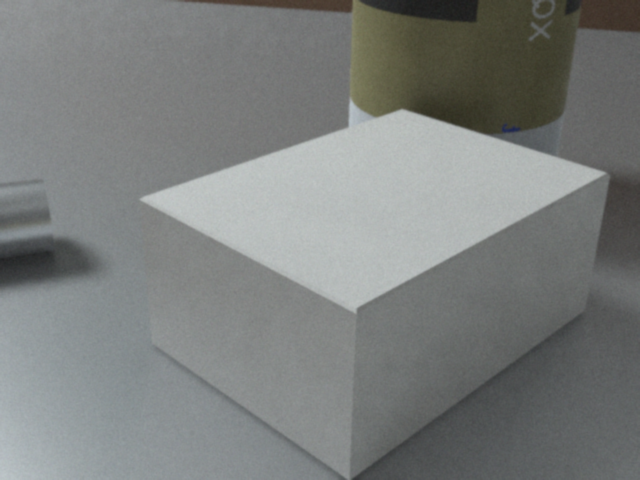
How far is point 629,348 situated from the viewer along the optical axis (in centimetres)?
26.4

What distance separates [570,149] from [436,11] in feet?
0.481

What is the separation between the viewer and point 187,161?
0.393 meters

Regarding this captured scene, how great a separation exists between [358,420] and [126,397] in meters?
0.072

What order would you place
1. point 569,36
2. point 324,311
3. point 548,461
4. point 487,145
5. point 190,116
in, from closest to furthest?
point 324,311 < point 548,461 < point 487,145 < point 569,36 < point 190,116

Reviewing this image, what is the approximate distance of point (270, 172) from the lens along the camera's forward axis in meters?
0.256

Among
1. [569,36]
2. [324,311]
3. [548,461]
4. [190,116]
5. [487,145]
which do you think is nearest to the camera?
[324,311]

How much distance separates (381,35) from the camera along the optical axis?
316mm

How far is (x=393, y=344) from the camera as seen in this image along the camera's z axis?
203mm

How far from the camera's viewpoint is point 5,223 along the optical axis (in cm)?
29.4

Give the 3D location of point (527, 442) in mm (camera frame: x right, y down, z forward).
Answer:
(55, 53, 225)

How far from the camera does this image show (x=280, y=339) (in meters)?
0.212

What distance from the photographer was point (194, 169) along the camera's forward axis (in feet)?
1.264

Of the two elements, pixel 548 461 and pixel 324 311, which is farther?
pixel 548 461

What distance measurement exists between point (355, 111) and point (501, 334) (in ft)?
0.439

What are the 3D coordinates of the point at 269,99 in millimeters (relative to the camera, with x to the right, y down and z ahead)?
(-28, -78, 476)

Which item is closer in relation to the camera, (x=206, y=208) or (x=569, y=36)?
(x=206, y=208)

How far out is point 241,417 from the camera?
0.232 metres

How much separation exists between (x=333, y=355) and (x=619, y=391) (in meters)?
0.096

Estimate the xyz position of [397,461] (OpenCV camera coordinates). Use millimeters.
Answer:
(20, 56, 217)

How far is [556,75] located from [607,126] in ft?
0.462

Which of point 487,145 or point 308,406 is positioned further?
point 487,145

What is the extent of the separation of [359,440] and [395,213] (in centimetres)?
6.2
